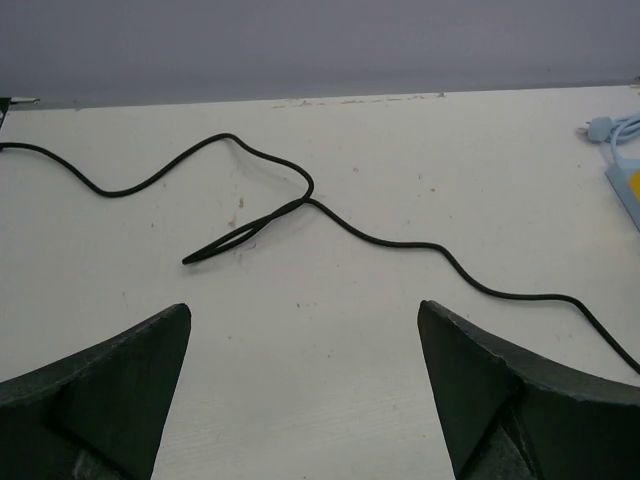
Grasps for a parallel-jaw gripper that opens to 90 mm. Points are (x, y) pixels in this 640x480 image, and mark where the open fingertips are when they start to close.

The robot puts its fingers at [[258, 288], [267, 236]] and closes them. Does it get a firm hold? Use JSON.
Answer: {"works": false, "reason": "misses"}

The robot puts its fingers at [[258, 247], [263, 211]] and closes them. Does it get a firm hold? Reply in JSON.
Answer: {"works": true}

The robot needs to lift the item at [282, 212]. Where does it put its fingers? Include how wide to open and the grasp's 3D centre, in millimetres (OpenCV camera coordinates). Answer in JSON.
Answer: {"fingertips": [[265, 203], [279, 242]], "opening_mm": 59, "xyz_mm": [-65, -25, 468]}

